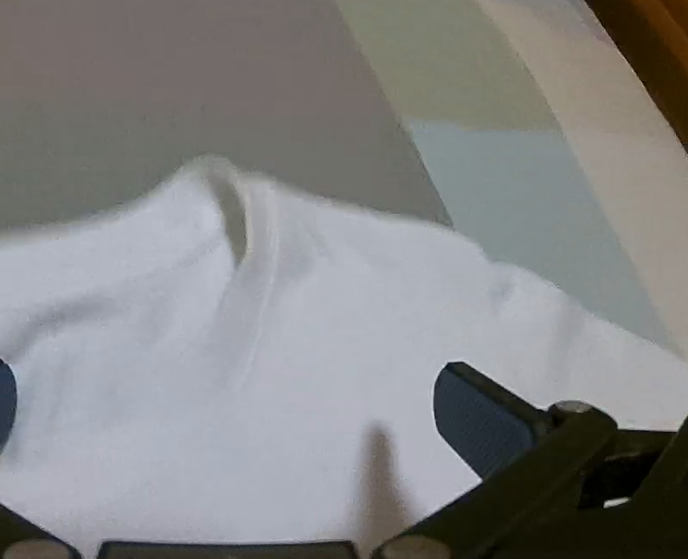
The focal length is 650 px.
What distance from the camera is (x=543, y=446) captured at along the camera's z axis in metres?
0.093

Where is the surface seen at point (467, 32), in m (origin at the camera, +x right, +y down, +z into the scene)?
(0.085, -0.157, 0.394)

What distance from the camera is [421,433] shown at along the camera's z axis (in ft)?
0.647

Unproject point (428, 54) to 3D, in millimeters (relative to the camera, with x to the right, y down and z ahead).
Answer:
(50, -123, 342)

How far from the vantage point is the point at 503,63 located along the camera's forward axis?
402mm

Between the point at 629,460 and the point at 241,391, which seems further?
the point at 241,391

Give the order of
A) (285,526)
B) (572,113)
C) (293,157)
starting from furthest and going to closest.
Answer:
1. (572,113)
2. (293,157)
3. (285,526)

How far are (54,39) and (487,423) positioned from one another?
0.578ft

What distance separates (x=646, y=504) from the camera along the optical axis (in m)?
0.073

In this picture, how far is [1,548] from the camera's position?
0.198ft

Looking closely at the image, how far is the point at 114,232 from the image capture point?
0.164m

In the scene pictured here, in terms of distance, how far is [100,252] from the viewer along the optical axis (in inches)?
6.27

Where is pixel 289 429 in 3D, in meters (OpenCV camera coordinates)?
(-0.014, 0.041, 0.171)

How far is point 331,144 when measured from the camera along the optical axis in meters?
0.248

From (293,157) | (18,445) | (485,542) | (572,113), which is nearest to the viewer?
(485,542)

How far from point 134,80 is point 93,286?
0.275 feet

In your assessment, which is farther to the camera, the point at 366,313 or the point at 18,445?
the point at 366,313

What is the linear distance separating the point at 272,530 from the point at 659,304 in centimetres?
31.0

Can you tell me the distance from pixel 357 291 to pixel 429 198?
7.9 cm

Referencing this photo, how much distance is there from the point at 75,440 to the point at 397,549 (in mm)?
95

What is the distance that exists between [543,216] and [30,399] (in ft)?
0.879

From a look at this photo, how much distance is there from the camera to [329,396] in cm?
18.3

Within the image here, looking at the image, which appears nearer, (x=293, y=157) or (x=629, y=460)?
(x=629, y=460)
